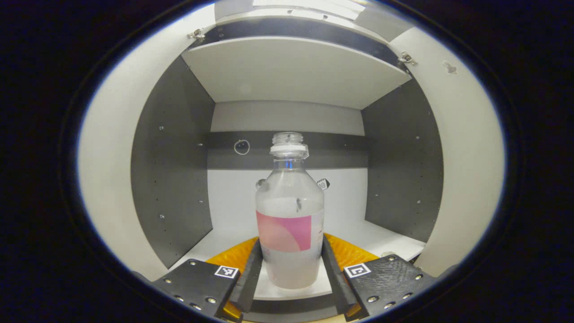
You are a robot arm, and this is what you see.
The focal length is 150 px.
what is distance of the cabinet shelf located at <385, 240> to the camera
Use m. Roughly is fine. 0.26 metres
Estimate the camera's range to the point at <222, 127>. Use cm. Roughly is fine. 39 centimetres
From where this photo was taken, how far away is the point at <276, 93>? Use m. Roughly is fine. 0.38 metres
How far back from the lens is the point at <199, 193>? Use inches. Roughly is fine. 12 inches
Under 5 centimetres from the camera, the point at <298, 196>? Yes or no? No
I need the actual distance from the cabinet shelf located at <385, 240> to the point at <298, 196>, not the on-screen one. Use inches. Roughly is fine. 14 inches
